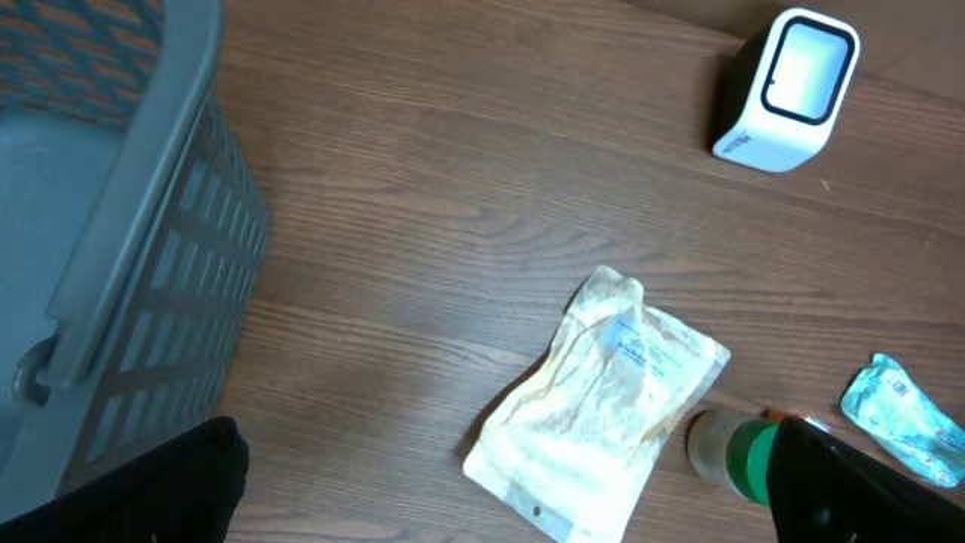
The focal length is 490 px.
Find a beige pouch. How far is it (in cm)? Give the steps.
Pixel: (575, 435)
Endpoints: (539, 370), (658, 455)
Apparent size = √((658 - 539)² + (455 - 370)²) = 146 px
Real size ≈ 12.3 cm
Distance from the camera = focal length · real size / apparent size = 490 · 12.3 / 146 = 41.3 cm
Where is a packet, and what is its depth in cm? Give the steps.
Pixel: (885, 404)
Endpoints: (889, 451), (931, 402)
Apparent size = √((931 - 889)² + (451 - 402)²) = 65 px
Real size ≈ 6.5 cm
Distance from the camera = focal length · real size / apparent size = 490 · 6.5 / 65 = 49.0 cm
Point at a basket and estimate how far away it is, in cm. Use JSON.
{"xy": [136, 210], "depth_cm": 15.7}
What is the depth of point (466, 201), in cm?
45.5
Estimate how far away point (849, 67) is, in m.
0.44
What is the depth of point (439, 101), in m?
0.47
